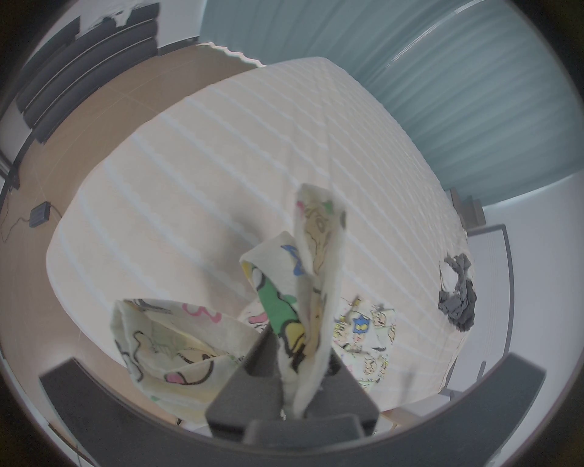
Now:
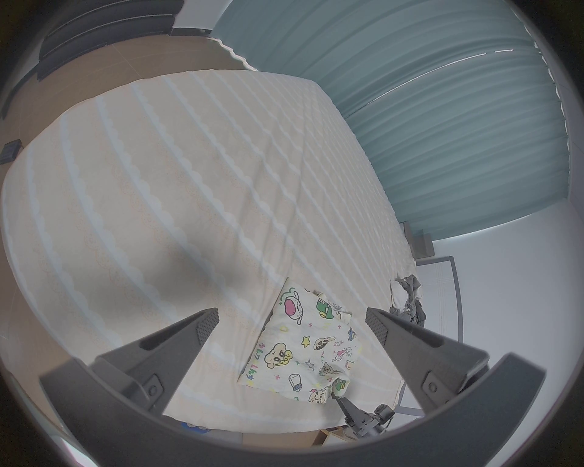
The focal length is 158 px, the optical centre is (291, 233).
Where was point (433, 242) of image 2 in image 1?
[484, 208]
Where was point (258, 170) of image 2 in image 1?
[285, 187]
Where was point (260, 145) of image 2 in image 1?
[281, 157]
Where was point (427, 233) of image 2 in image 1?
[476, 198]
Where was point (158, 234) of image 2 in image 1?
[206, 280]
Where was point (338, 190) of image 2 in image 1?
[374, 178]
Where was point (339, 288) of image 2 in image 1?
[383, 286]
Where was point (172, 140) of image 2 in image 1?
[192, 185]
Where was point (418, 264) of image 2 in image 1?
[469, 234]
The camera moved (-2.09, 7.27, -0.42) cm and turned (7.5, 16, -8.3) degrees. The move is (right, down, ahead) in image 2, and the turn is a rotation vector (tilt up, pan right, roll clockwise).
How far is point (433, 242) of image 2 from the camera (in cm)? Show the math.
Match in image 1: (484, 208)
Lens distortion: too large to triangulate
Estimated depth ≈ 150.8 cm
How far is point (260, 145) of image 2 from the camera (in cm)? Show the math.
Match in image 1: (281, 157)
Lens distortion: too large to triangulate
Estimated depth ≈ 33.3 cm
